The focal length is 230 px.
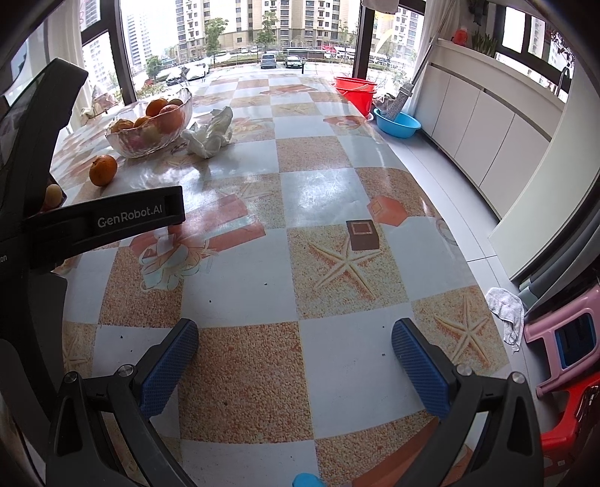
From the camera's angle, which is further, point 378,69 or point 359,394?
point 378,69

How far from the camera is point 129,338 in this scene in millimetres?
105

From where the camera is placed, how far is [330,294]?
12.5cm

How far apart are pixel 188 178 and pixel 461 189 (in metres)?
1.43

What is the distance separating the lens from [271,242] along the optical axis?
0.475 ft

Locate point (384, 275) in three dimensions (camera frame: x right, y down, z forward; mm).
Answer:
(54, 11, 130)

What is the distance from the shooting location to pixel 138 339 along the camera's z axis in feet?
0.34

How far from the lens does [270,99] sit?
1.006 ft

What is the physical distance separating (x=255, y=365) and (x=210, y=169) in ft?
0.56

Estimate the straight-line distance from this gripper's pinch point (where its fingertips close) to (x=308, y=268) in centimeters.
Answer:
3.1

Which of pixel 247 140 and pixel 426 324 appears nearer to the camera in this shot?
pixel 426 324

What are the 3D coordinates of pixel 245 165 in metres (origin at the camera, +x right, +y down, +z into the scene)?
(-0.044, -0.082, 0.193)

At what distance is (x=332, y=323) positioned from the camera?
115 mm

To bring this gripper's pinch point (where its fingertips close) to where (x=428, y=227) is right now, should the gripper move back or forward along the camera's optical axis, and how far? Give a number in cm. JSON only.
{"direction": "forward", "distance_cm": 2.1}

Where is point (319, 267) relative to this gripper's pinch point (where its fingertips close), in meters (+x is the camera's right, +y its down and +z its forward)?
(0.014, -0.030, 0.005)

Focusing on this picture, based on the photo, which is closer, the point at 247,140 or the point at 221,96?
the point at 247,140

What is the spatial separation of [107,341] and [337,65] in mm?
3501

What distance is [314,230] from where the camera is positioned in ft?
0.49

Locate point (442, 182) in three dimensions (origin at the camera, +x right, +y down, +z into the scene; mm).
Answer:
(855, -425, 1082)

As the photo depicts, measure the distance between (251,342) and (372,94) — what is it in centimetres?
163.6

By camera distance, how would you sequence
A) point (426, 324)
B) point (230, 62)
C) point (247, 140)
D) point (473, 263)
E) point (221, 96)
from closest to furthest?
point (426, 324)
point (247, 140)
point (221, 96)
point (473, 263)
point (230, 62)

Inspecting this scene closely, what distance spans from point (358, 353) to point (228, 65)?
429.7 centimetres

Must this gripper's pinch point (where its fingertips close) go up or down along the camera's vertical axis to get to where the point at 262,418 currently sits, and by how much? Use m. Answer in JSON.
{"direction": "down", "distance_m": 0.039}

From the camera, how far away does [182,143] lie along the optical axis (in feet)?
0.75

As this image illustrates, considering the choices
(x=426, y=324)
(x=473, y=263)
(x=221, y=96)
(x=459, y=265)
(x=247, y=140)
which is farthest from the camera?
(x=473, y=263)

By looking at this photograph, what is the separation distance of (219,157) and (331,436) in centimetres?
23.4

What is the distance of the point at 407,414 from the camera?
83 millimetres
